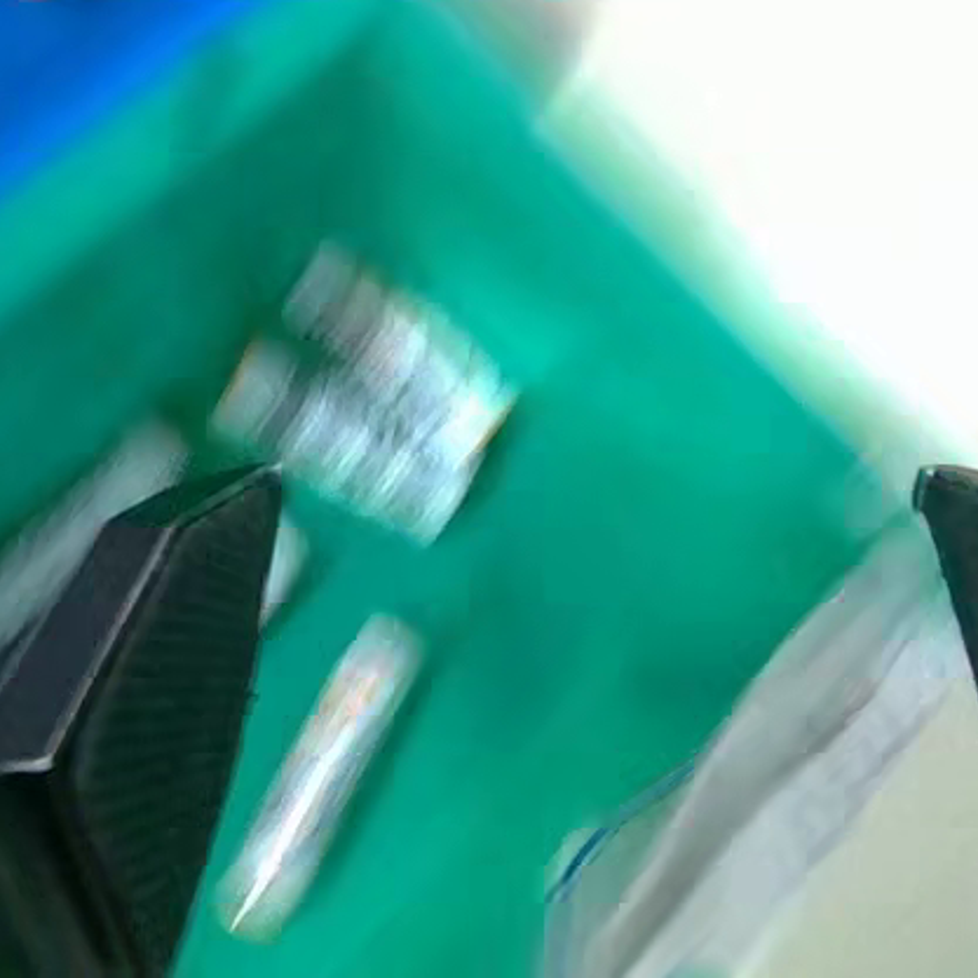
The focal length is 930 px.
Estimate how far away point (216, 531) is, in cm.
8.0
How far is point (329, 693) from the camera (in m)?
0.180
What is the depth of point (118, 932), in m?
0.063
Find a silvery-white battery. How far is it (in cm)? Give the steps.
Position in the image: (306, 803)
Endpoints: (239, 933), (398, 622)
Size in pixels = √((398 - 239)² + (933 - 622)²) = 349 px
True size ≈ 6.2 cm
Depth = focal length × true size / size in pixels = 930 × 6.2 / 349 = 16.5 cm
